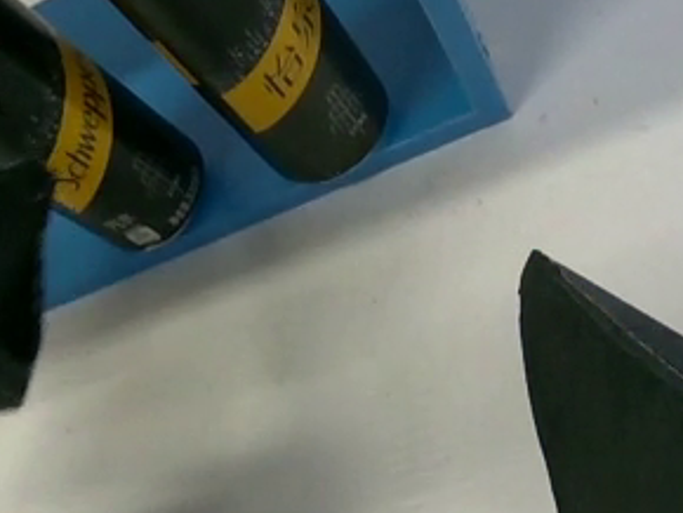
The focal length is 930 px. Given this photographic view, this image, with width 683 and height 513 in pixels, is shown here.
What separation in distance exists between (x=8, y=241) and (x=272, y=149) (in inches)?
4.46

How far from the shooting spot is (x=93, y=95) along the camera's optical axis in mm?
328

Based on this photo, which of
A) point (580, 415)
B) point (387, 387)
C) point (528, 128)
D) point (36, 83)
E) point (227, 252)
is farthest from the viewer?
point (227, 252)

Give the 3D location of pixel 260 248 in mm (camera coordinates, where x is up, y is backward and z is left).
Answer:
(4, -386, 34)

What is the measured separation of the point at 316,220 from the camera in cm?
38.2

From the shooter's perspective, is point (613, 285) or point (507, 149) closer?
point (613, 285)

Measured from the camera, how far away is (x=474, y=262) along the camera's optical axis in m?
0.345

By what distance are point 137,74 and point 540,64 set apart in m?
0.199

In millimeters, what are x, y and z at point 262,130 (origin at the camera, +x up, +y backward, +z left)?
(46, -331, 29)

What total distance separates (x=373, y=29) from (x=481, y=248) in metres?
0.117

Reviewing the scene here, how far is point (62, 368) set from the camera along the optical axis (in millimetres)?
401

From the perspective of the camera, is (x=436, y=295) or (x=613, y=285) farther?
(x=436, y=295)

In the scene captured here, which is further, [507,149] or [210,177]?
[210,177]

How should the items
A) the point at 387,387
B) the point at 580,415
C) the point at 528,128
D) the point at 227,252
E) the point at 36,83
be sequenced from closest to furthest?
the point at 580,415, the point at 36,83, the point at 387,387, the point at 528,128, the point at 227,252

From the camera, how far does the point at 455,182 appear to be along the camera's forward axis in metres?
0.363

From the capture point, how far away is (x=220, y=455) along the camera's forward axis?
35.2 cm

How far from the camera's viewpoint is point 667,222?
0.323 meters

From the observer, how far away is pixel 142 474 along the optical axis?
0.361m

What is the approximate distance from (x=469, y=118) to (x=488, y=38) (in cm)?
4.8

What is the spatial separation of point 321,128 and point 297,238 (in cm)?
5.9

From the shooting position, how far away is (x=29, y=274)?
0.266m

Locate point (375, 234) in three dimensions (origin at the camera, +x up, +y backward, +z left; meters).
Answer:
(0.009, -0.367, -0.013)

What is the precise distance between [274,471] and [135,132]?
0.136m
